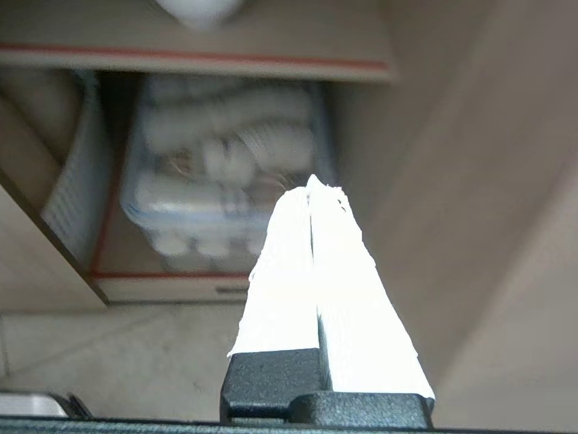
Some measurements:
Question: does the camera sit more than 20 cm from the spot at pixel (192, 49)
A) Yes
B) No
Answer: A

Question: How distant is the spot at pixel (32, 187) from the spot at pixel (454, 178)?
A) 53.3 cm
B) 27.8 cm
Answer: A

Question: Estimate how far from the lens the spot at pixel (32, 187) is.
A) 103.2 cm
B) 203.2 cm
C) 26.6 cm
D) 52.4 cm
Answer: D

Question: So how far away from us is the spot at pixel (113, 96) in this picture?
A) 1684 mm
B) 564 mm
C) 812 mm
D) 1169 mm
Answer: C

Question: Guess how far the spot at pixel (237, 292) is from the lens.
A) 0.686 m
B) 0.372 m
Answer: A

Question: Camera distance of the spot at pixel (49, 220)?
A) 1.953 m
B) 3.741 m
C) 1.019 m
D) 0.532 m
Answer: D

